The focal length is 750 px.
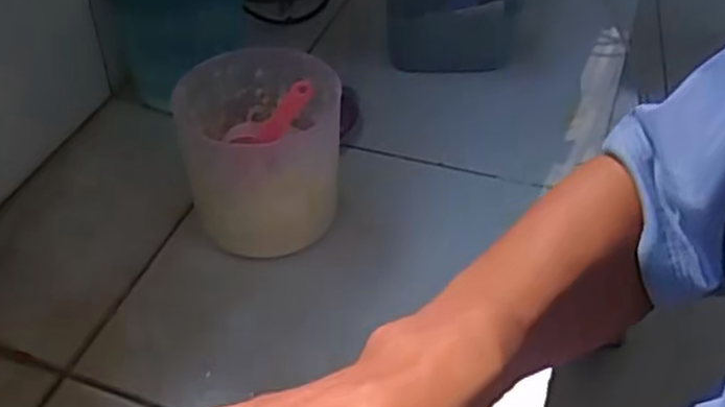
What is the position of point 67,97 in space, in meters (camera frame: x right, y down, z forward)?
(-0.392, -0.142, 0.957)

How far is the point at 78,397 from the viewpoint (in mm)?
631

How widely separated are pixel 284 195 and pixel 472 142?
44.4 cm

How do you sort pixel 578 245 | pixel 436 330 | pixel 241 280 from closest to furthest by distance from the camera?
pixel 436 330 → pixel 578 245 → pixel 241 280

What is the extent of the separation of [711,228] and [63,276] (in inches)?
24.71

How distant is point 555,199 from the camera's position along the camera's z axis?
0.399 metres

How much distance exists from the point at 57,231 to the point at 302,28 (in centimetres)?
46.2

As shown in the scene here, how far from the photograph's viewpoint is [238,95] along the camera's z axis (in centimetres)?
79.1

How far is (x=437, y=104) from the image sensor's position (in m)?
1.012

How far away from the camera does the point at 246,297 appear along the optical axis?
725 mm

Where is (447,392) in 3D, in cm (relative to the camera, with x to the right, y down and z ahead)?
(2.9, 6.7, 26.8)

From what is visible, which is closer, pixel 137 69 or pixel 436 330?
pixel 436 330

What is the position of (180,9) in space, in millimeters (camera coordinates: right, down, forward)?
(-210, -222, 847)

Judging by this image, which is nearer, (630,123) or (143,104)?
(630,123)

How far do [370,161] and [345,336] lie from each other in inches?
8.34

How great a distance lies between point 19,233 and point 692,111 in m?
0.665

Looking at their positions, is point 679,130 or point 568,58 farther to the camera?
point 568,58

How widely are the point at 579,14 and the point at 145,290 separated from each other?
76.0 cm

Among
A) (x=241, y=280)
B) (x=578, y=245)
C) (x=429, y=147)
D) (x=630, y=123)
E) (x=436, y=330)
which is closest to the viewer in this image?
(x=436, y=330)

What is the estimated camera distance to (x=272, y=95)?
0.792m

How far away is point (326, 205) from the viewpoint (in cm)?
76.6

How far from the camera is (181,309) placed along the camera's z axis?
704 millimetres

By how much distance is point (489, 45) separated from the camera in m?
1.003
